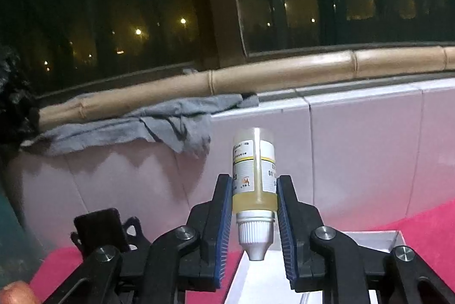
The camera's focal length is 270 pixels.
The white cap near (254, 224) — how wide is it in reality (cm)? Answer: approx. 1.4 cm
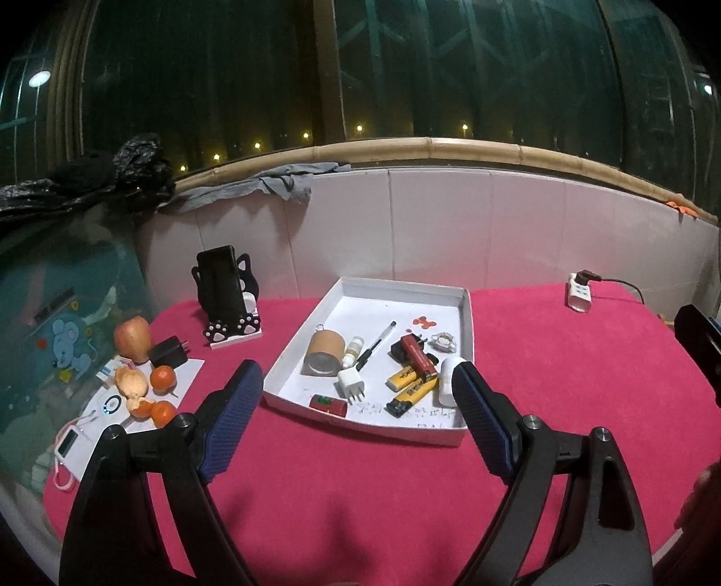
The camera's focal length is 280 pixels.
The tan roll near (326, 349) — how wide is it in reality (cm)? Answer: approx. 4.8 cm
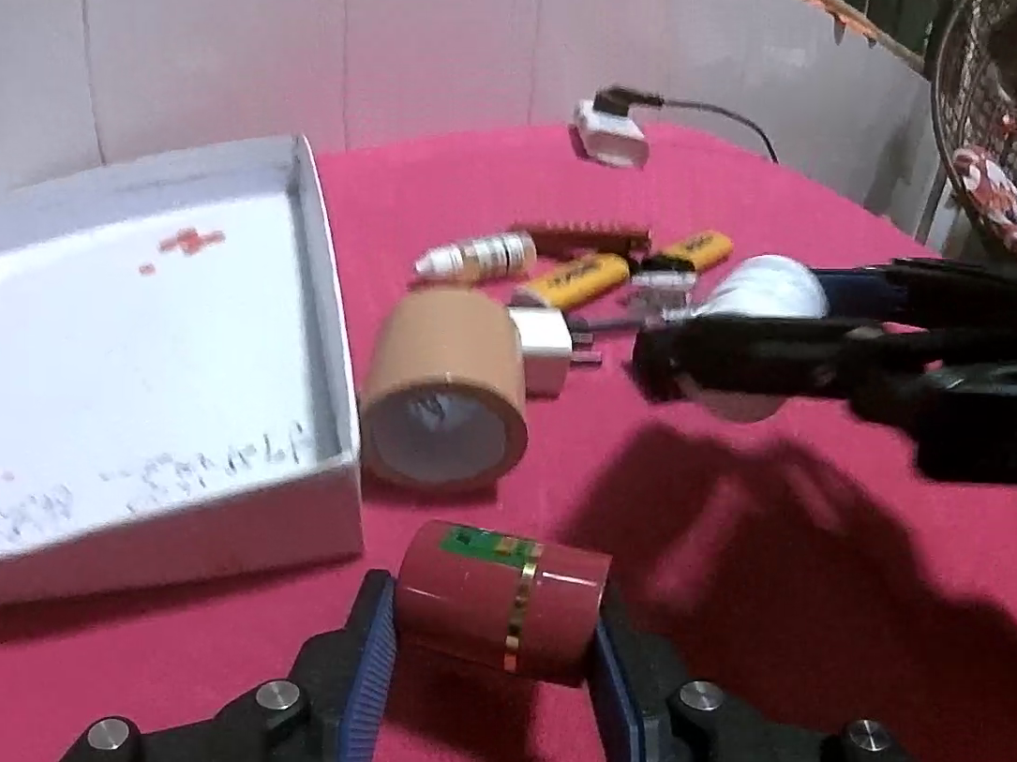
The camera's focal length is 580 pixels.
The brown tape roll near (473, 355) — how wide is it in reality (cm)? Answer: approx. 4.5 cm
